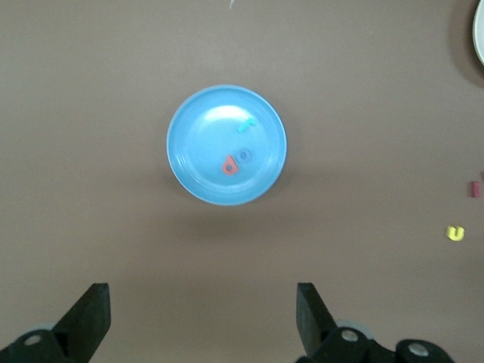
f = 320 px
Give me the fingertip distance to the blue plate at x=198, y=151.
39.4cm
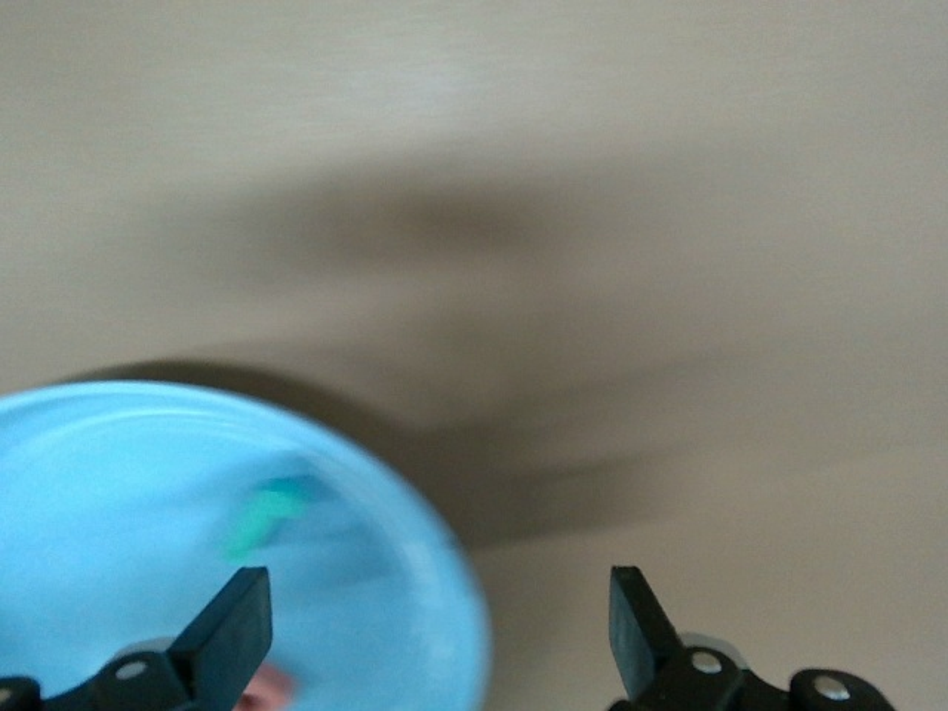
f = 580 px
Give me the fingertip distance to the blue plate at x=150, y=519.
10.2cm
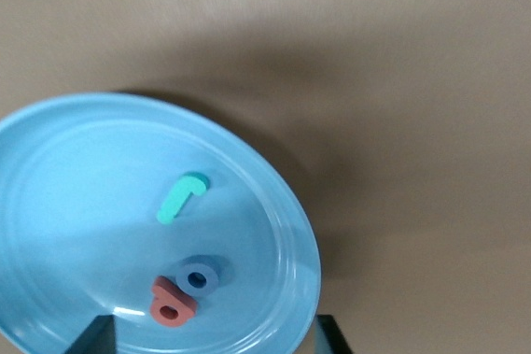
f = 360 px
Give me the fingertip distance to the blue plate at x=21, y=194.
12.6cm
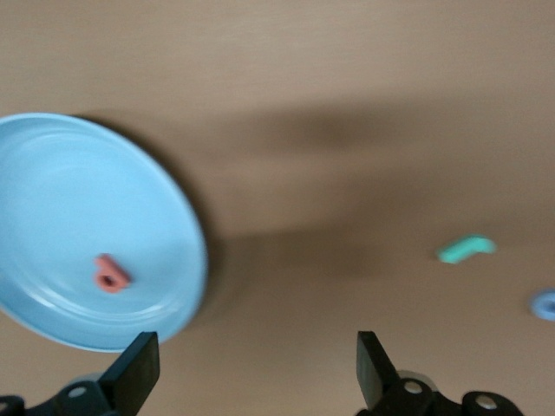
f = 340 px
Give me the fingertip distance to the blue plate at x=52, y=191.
20.3cm
